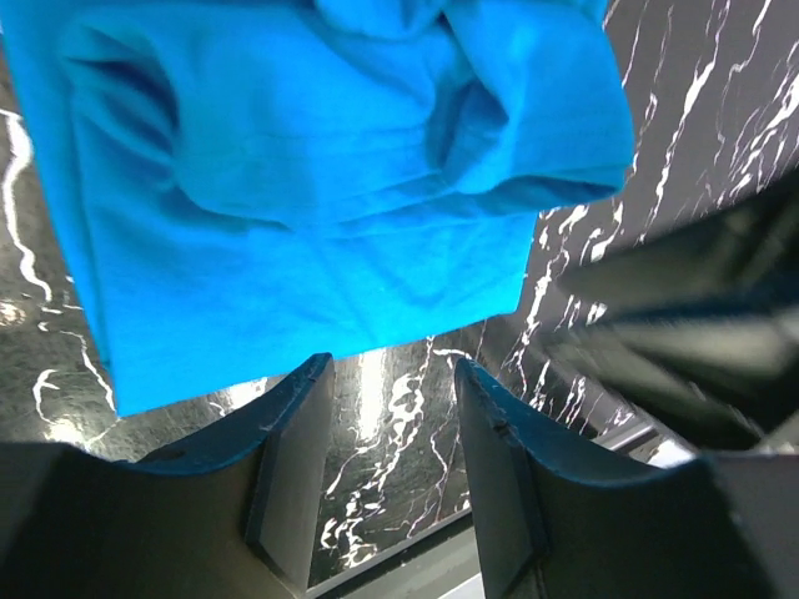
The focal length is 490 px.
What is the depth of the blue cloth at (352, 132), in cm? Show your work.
Actual span ≈ 19.0 cm
Endpoints: (50, 211), (614, 64)
Apparent span = sqrt((614 - 50)^2 + (211 - 64)^2) = 583 px
Depth = focal length * actual span / apparent span = 490 * 19.0 / 583 = 16.0 cm
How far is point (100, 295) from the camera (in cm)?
15.4
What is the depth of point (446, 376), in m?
0.310
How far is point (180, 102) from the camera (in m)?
0.129
